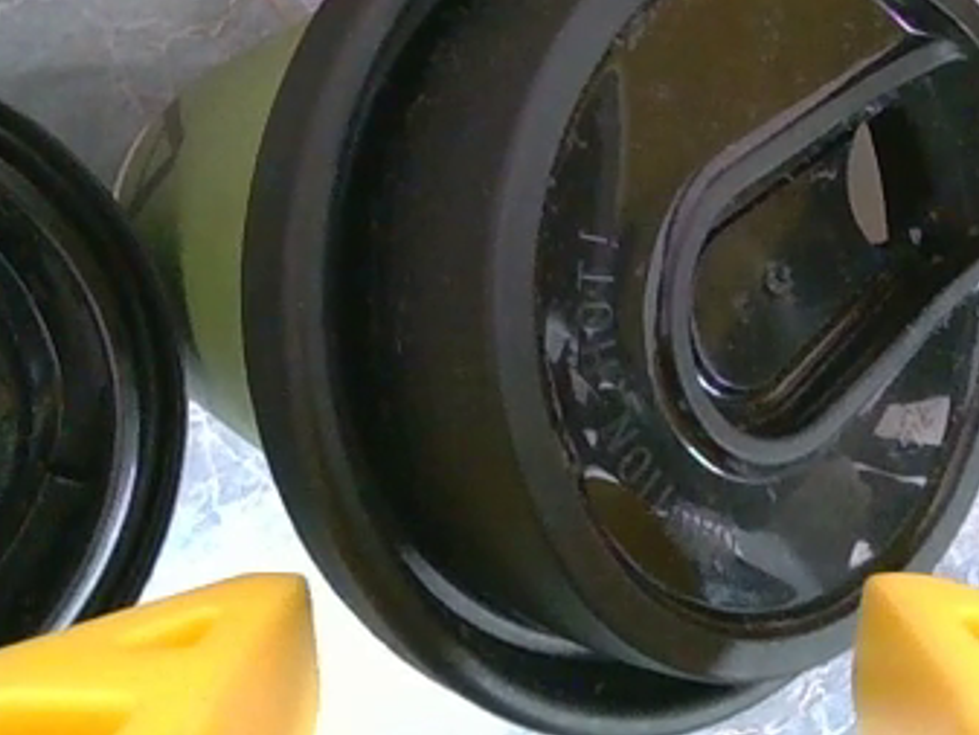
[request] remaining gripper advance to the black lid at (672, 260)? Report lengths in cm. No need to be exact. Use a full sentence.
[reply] The along-axis distance from the fingertips to the black lid at (672, 260) works out to 2 centimetres.
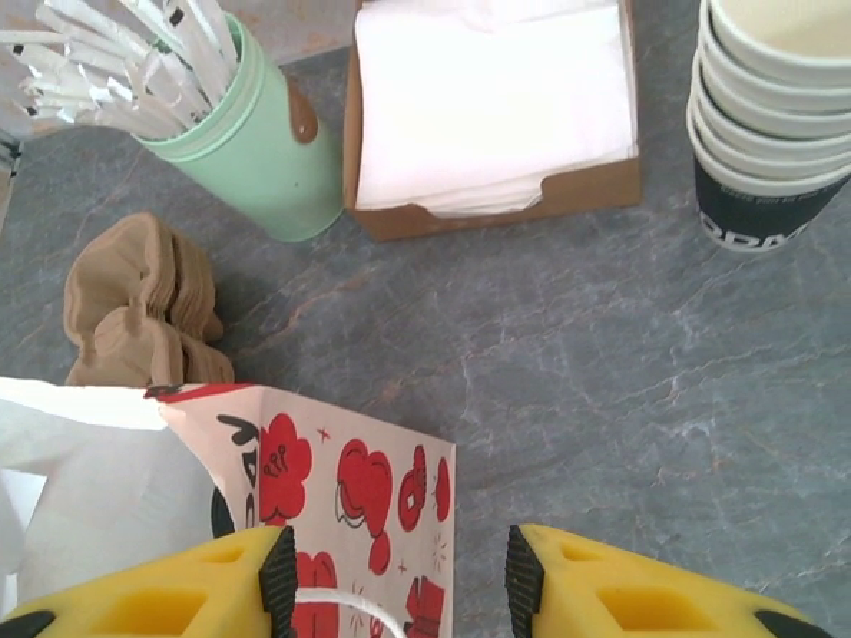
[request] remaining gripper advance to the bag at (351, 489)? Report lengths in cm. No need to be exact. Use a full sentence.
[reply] The along-axis distance from the fingertips to the bag at (351, 489) works out to 13 centimetres.
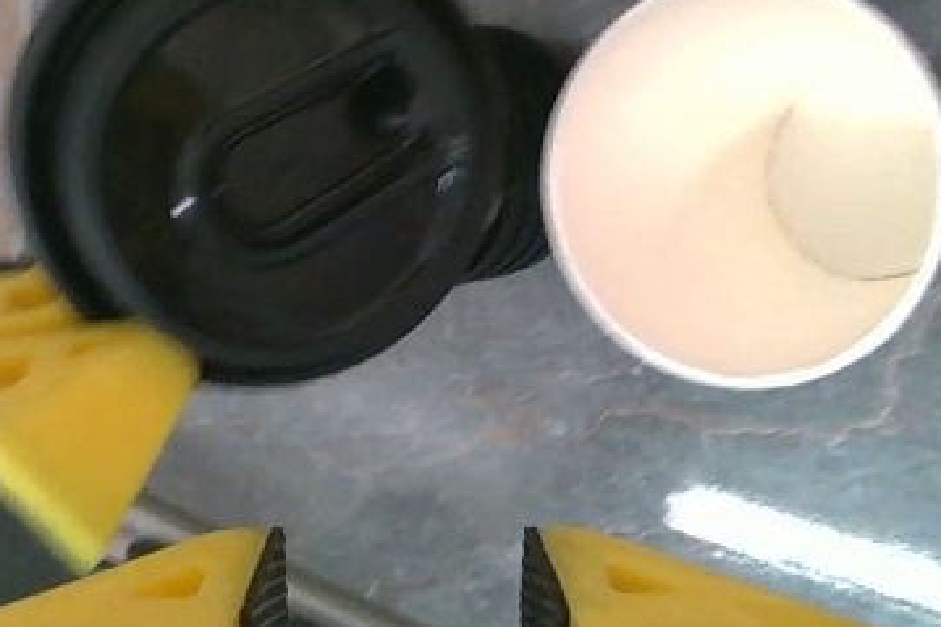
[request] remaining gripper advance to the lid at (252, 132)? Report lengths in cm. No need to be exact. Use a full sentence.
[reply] The along-axis distance from the fingertips to the lid at (252, 132) works out to 9 centimetres.
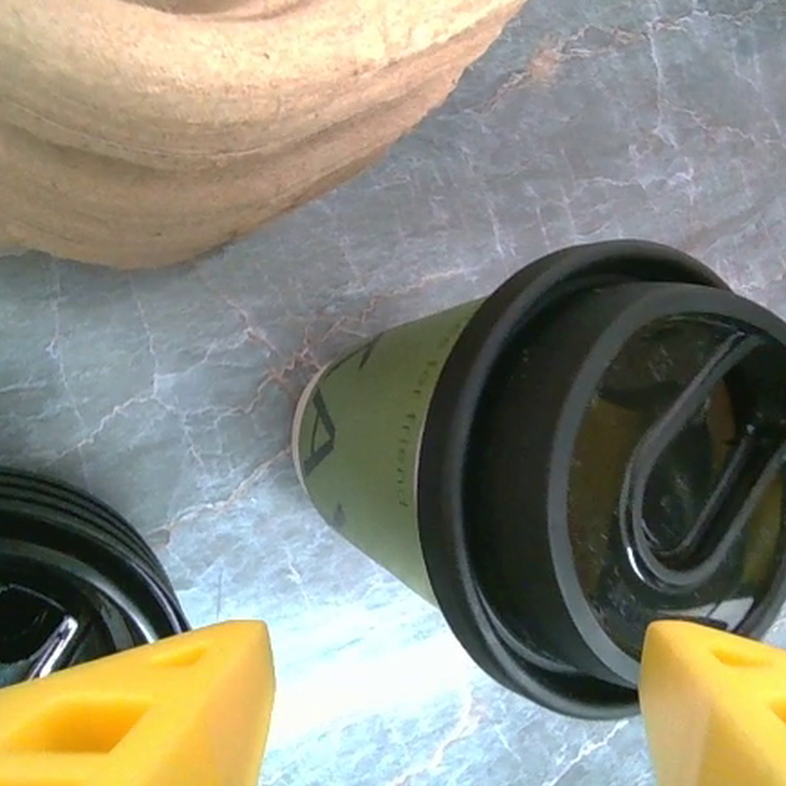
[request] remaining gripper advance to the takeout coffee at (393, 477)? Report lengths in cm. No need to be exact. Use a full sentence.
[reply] The along-axis distance from the fingertips to the takeout coffee at (393, 477) works out to 4 centimetres.
